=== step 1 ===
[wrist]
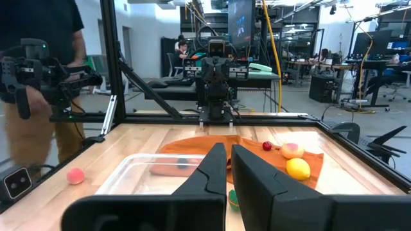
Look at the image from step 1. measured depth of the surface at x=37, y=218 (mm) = 333
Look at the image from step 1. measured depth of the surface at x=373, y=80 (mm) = 3971
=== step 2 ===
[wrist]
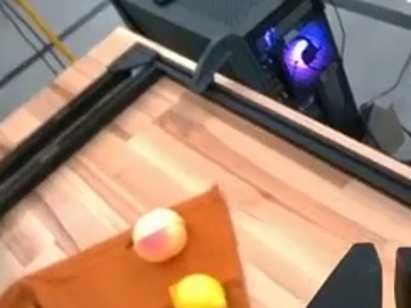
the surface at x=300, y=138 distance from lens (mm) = 606
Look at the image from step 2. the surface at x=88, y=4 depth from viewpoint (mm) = 3062
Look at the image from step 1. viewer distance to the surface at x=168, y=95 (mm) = 1104
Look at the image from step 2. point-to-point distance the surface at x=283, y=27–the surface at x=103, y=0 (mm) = 2057
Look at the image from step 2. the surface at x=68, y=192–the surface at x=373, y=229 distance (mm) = 392
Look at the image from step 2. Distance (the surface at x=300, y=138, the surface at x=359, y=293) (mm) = 535
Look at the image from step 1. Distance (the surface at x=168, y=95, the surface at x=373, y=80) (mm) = 4521
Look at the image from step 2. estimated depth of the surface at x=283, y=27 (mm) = 1149
